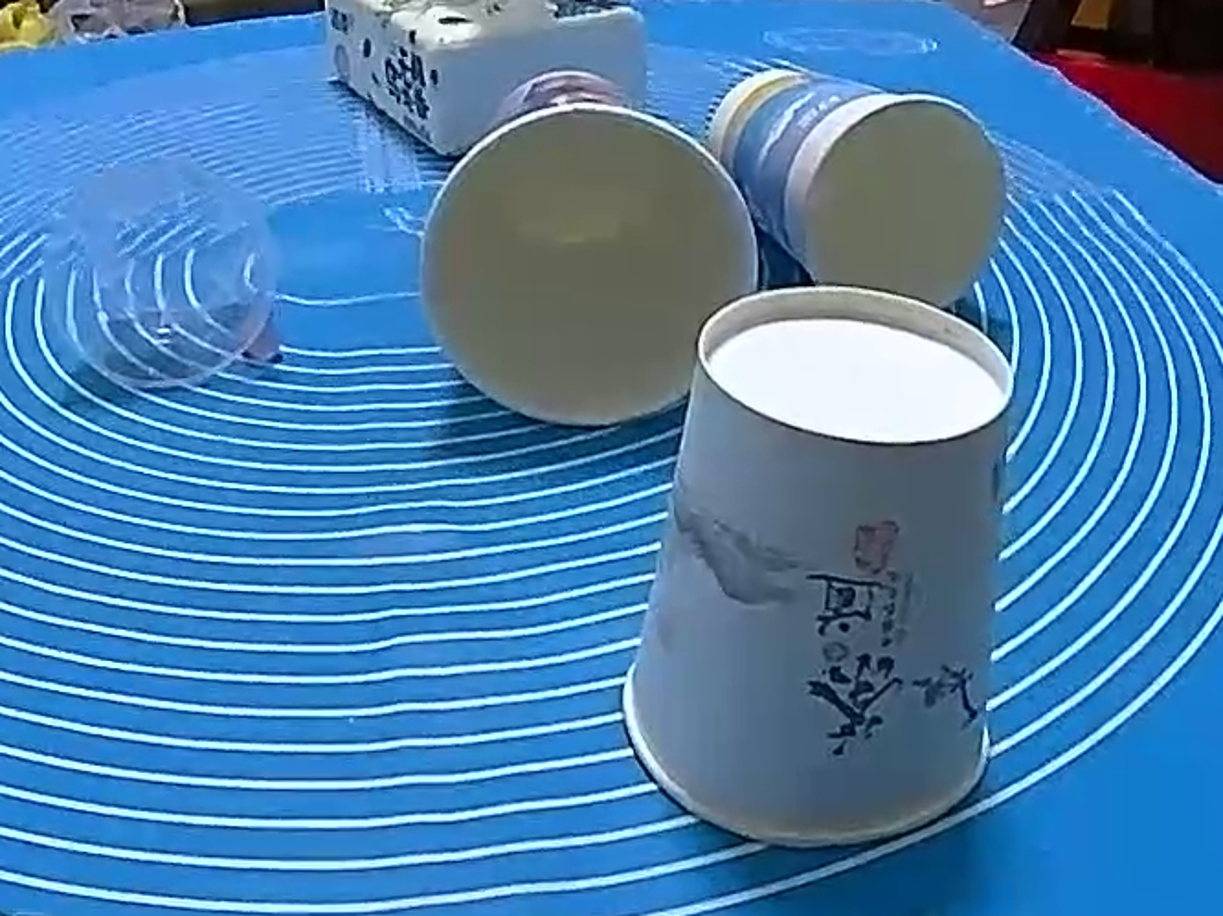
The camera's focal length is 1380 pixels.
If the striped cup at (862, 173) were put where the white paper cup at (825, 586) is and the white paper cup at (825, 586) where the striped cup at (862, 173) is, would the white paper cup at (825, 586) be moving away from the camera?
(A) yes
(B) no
(A) yes
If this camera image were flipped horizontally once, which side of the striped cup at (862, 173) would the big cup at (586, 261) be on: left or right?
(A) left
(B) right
(B) right
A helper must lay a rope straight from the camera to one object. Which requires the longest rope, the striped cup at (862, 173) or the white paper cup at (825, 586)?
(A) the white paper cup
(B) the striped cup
(B) the striped cup
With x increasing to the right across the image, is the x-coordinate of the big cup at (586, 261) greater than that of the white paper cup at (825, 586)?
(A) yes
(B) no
(B) no
